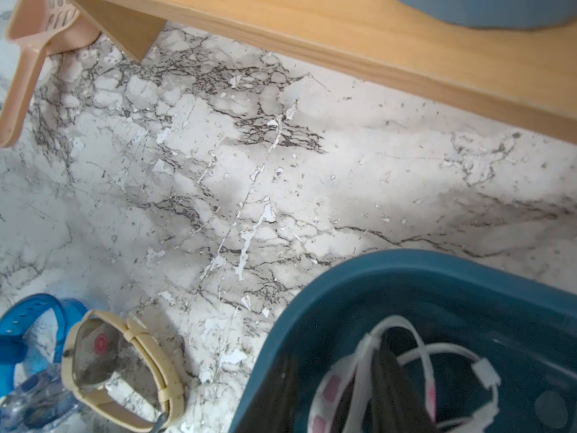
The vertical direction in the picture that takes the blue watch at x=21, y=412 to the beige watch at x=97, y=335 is up.
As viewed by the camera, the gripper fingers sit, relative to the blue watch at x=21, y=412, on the right.
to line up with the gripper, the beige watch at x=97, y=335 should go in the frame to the right.
